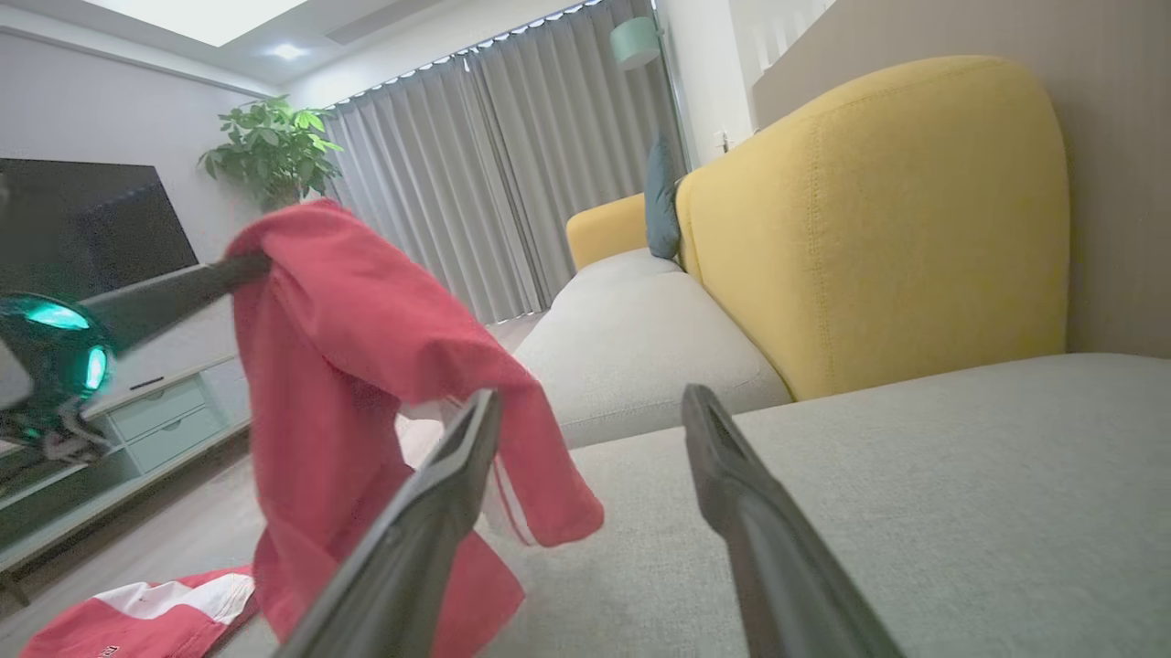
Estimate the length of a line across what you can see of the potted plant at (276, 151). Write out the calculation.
Actual size ≈ 75.9 cm
Opposite edges: (209, 174), (322, 136)
Size in pixels = √((322 − 209)² + (174 − 136)²) = 119 px
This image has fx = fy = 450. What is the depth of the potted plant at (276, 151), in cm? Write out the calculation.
Distance from the camera = focal length × actual size / size in pixels = 450 × 75.9 / 119 = 287.0 cm
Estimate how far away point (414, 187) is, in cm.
381.4
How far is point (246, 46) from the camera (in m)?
2.979
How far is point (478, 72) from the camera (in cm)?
349.3
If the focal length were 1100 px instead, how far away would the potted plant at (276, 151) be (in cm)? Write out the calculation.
Distance from the camera = focal length × actual size / size in pixels = 1100 × 75.9 / 119 = 701.6 cm
